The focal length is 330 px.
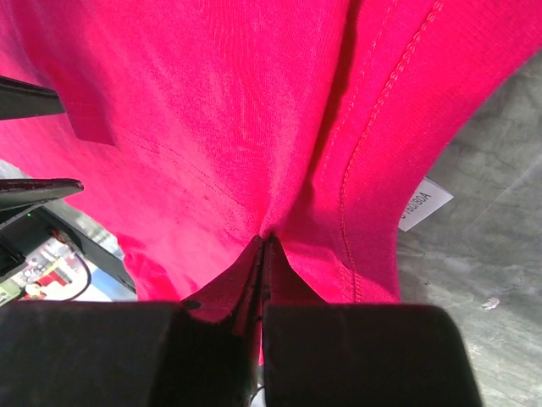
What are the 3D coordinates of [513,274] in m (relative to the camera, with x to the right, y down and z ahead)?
(0.072, 0.022, 0.101)

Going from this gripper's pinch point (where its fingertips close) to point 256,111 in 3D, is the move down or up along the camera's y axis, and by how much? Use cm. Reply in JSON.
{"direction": "up", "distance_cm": 4.9}

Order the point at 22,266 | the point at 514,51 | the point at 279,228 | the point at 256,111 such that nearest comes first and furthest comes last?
1. the point at 514,51
2. the point at 256,111
3. the point at 279,228
4. the point at 22,266

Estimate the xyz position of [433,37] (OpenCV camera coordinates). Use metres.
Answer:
(0.032, -0.033, 0.067)

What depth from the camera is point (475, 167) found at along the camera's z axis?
0.280ft

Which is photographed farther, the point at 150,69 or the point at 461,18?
the point at 150,69

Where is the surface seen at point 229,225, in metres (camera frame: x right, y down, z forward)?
(-0.025, 0.013, 0.175)

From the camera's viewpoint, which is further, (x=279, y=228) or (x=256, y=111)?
(x=279, y=228)

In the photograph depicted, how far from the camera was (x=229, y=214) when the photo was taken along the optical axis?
163 mm

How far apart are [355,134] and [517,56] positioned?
39mm

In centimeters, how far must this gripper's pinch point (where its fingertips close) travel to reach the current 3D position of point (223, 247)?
6.6

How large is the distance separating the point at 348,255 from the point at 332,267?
1.6 centimetres

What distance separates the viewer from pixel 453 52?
67mm

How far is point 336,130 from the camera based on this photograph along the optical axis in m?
0.097

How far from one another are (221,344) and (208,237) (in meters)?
0.168

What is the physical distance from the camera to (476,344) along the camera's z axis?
0.440 ft

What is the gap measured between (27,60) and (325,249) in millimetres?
197

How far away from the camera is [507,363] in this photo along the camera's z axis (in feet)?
0.430

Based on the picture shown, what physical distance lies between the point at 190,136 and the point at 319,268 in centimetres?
8.1

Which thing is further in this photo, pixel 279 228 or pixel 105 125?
pixel 105 125

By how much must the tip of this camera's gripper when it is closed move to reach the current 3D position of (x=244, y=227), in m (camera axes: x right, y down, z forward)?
(-0.011, -0.006, 0.012)

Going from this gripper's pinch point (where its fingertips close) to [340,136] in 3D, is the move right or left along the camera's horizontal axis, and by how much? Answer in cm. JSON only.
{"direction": "right", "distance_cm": 2.4}

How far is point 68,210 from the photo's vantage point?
450 mm

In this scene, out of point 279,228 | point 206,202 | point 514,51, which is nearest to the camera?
point 514,51

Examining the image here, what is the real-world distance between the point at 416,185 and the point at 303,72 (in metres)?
0.044

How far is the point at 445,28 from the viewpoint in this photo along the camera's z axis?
65 mm

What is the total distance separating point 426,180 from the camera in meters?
0.097
